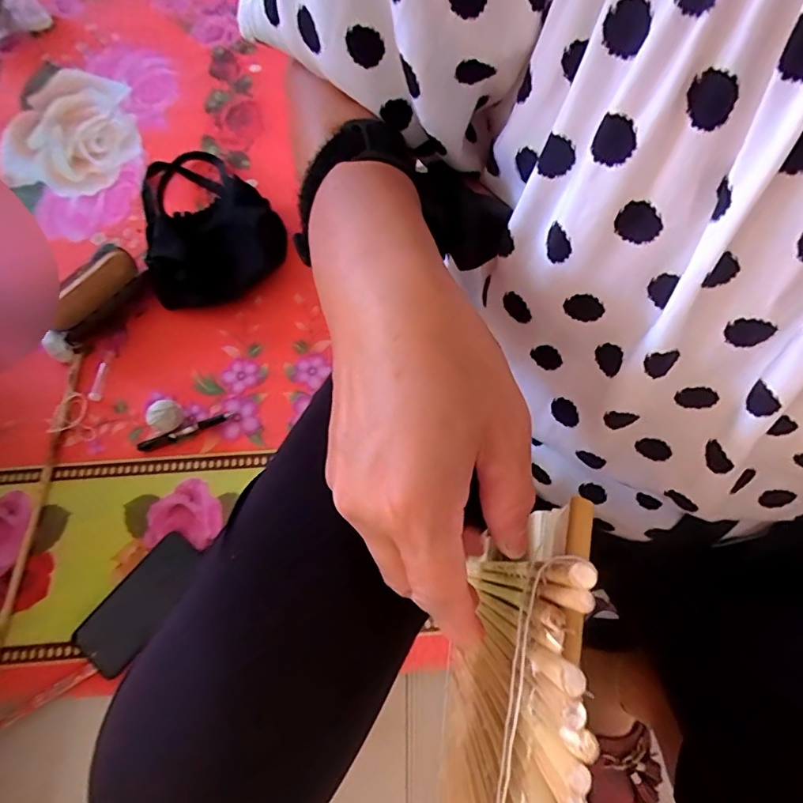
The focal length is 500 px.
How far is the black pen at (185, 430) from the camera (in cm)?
69.1
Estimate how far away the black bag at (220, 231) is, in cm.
77.2
